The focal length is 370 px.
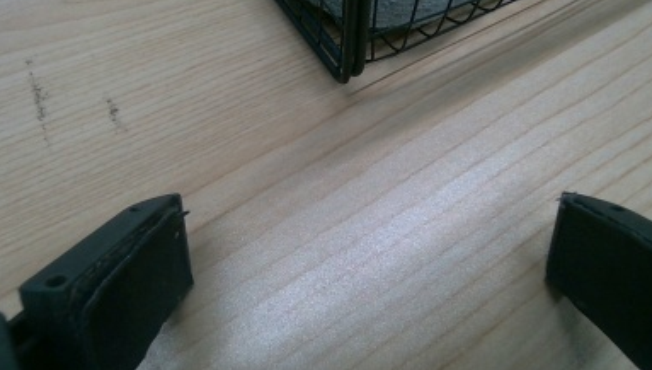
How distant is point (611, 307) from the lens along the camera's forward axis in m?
0.07

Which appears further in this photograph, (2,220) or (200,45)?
(200,45)

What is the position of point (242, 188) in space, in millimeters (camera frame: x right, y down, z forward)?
(-24, 1, 108)

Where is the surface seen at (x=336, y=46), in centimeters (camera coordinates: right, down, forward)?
(0.3, -4.5, 12.1)

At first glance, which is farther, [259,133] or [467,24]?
[467,24]

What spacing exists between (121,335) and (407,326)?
6.2 centimetres

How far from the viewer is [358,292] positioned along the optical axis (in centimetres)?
9.5

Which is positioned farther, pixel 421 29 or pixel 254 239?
pixel 421 29

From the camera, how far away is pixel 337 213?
104mm

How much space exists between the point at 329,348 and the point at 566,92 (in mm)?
111

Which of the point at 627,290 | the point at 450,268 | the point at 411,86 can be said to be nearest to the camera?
the point at 627,290

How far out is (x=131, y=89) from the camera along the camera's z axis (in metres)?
0.12

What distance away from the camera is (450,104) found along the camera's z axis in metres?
0.12

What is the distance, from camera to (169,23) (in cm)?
13.9

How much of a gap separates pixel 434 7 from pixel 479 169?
0.06m

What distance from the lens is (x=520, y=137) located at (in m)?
0.12

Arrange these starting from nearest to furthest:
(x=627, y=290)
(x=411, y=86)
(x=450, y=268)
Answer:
(x=627, y=290) < (x=450, y=268) < (x=411, y=86)

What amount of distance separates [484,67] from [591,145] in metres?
0.04

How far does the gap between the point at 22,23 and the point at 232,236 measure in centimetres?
12.2

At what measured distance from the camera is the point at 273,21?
0.14 metres

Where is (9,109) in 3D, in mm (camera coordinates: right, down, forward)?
(-105, -25, 122)

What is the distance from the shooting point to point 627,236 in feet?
0.22

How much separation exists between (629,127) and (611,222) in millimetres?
67
